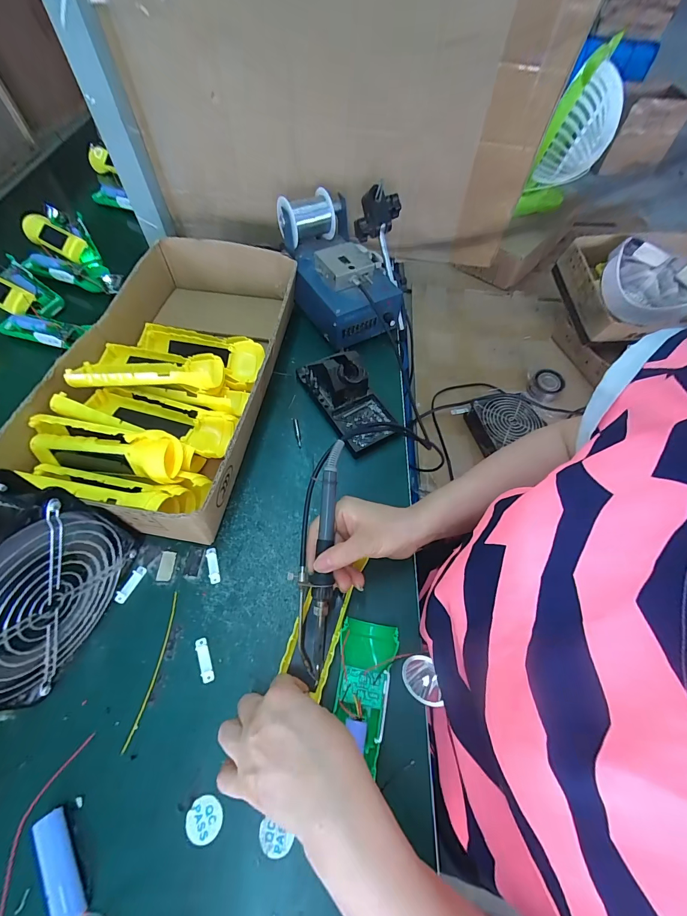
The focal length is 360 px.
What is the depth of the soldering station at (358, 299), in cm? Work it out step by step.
Edge pixels: (345, 241), (345, 349)
Physical size ≈ 16.3 cm
Size in pixels = 349 - 241 = 108 px
Depth = focal length × physical size / size in pixels = 360 × 16.3 / 108 = 54.3 cm
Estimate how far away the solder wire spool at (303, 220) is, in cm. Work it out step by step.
Edge pixels: (278, 227), (336, 213)
Physical size ≈ 9.0 cm
Size in pixels = √((336 - 278)² + (227 - 213)²) = 60 px
Depth = focal length × physical size / size in pixels = 360 × 9.0 / 60 = 54.0 cm
